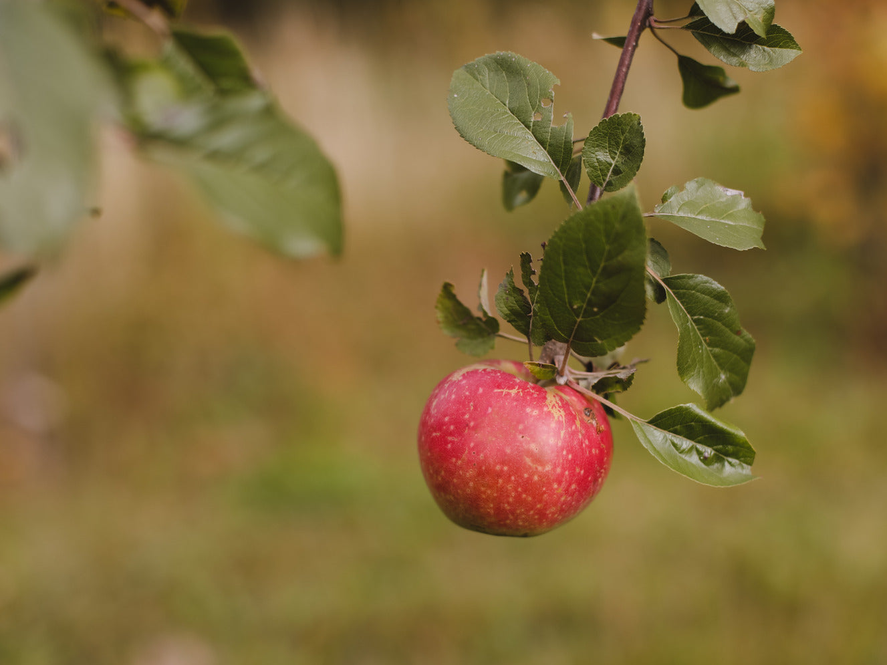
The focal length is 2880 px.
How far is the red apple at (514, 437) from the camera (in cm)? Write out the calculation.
Endpoints: (418, 448), (612, 448)
Physical size ≈ 6.2 cm
Apparent size = 612 − 418 = 194 px
Distance = focal length × physical size / apparent size = 2880 × 6.2 / 194 = 92.0 cm
